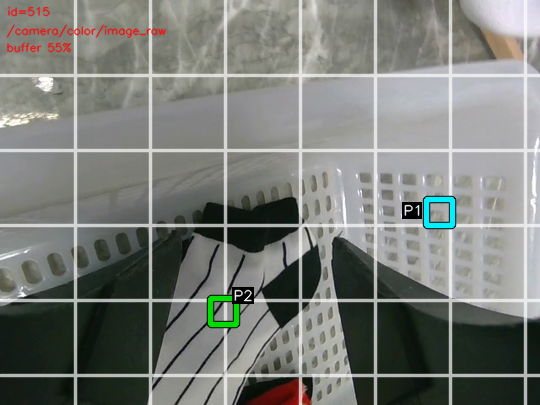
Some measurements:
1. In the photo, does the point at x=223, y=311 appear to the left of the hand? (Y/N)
Y.
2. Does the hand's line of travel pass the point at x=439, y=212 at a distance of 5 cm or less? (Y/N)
N.
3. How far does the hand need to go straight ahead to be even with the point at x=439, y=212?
About 3.1 cm.
